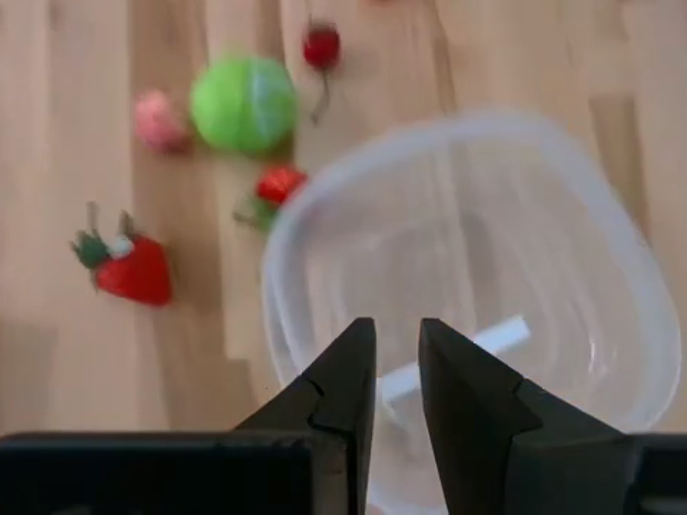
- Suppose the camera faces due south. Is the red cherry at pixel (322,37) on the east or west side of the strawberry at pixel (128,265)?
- west
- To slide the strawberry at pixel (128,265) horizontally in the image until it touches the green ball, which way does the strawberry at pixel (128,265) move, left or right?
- right
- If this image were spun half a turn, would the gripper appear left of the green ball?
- yes
